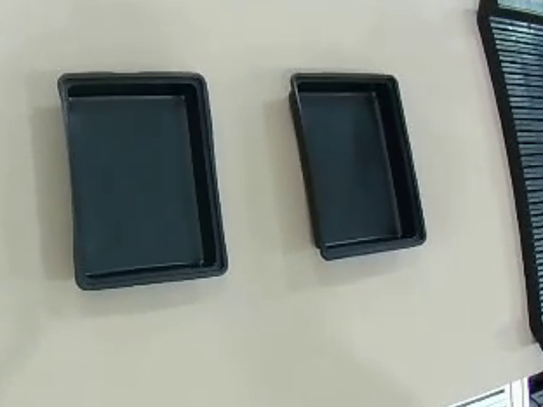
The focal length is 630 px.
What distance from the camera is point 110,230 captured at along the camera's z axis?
0.549 metres

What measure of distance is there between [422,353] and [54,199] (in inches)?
17.22

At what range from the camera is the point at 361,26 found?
0.717 m

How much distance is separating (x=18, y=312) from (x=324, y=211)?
0.324 meters

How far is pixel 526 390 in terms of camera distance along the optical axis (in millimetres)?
969

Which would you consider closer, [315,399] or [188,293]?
[188,293]

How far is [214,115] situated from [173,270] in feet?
0.533

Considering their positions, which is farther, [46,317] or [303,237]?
[303,237]

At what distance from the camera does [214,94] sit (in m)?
0.618

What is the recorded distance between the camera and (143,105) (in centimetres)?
58.0

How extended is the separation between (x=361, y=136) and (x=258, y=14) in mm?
172

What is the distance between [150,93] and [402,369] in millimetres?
402

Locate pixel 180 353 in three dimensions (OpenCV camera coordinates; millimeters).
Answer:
(-83, 139, 564)

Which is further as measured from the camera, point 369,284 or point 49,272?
point 369,284

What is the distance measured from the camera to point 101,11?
0.575 metres

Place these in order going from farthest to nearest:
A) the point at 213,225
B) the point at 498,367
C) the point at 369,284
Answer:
1. the point at 498,367
2. the point at 369,284
3. the point at 213,225

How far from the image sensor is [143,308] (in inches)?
21.81

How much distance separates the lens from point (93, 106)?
0.557 meters

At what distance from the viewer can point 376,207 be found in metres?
0.689

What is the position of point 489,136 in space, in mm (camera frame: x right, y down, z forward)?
(288, -92, 792)

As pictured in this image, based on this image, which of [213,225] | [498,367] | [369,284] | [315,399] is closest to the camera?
[213,225]

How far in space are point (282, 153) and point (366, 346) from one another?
0.223m

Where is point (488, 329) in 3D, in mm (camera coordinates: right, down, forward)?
(276, 150, 750)
